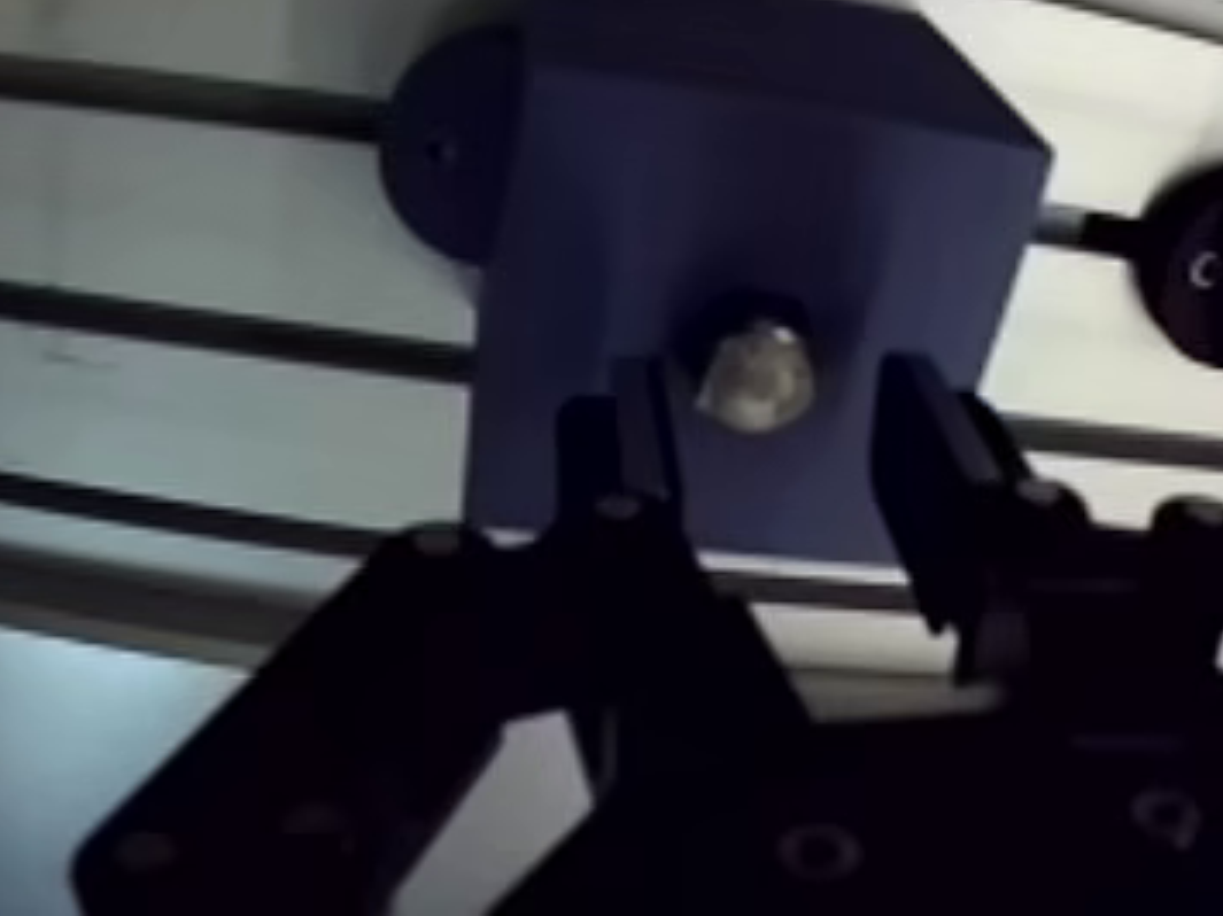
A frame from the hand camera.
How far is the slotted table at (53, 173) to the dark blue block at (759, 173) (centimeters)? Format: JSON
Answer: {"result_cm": 14.6}
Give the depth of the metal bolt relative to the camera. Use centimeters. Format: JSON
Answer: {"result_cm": 18.1}
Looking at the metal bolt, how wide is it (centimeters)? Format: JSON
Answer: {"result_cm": 1.6}
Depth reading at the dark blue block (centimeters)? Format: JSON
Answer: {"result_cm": 17.8}
